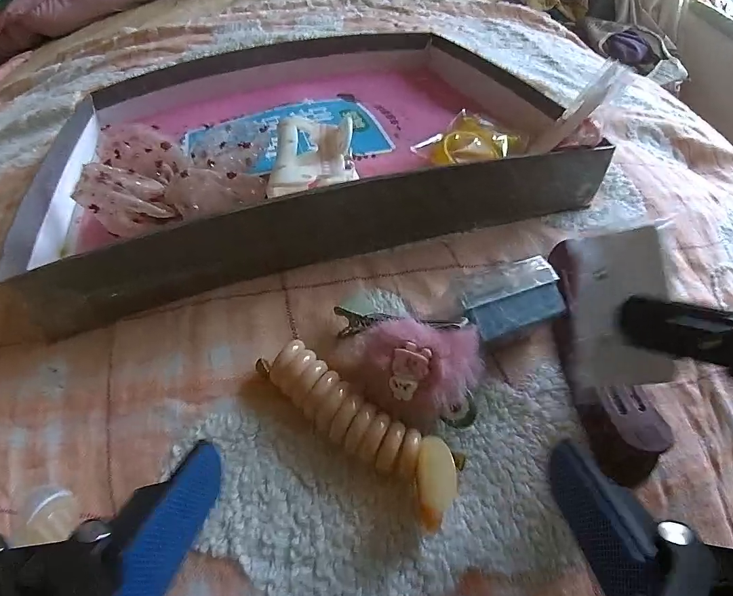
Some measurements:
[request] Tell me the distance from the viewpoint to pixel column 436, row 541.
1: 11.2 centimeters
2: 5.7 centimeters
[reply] 1: 11.2 centimeters
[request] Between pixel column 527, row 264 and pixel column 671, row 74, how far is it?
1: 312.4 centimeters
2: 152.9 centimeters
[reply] 2: 152.9 centimeters
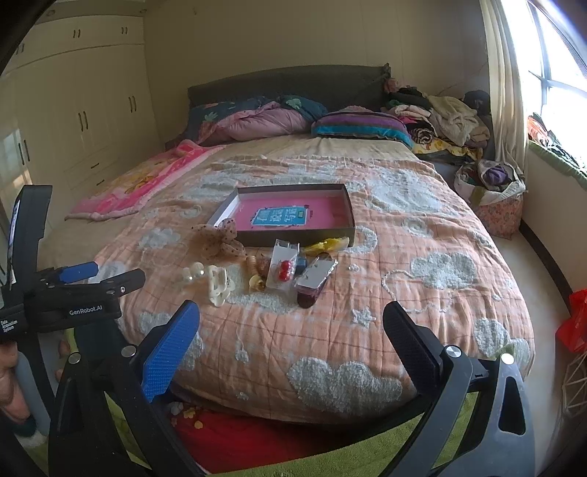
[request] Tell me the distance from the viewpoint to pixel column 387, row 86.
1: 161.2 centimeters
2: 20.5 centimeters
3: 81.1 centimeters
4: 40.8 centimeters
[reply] 1: 161.2 centimeters
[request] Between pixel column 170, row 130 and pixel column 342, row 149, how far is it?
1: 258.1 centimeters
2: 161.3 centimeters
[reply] 1: 258.1 centimeters
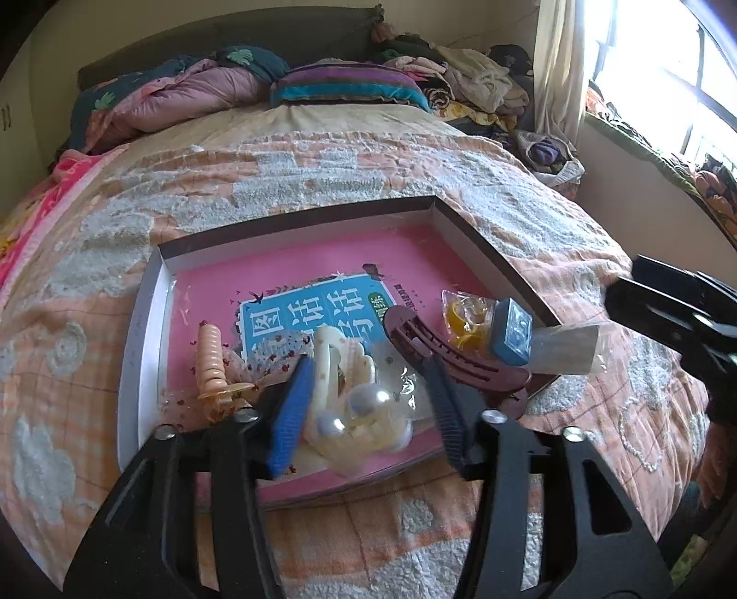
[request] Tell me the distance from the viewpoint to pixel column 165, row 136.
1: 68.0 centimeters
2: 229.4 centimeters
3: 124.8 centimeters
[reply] 1: 68.0 centimeters
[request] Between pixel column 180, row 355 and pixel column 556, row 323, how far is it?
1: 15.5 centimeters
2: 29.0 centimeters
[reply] 2: 29.0 centimeters
